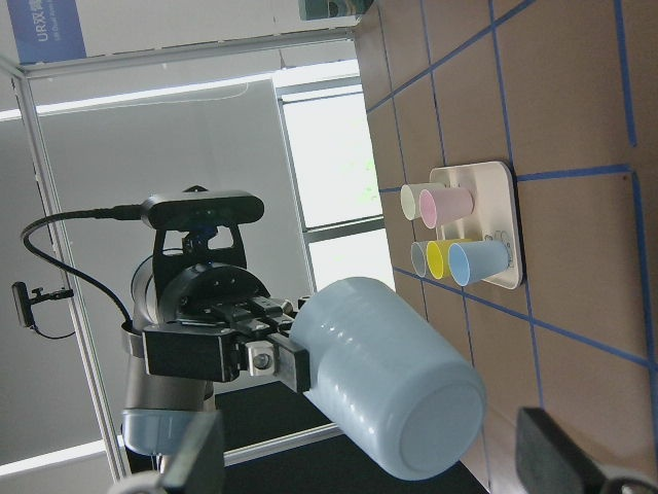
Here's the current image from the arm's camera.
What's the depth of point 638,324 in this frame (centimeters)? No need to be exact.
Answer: 58 centimeters
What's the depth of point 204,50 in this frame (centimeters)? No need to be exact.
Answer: 141 centimeters
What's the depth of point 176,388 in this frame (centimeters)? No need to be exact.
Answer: 36 centimeters
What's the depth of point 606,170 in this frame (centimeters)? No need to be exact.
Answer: 58 centimeters
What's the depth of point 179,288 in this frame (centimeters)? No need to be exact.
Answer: 34 centimeters
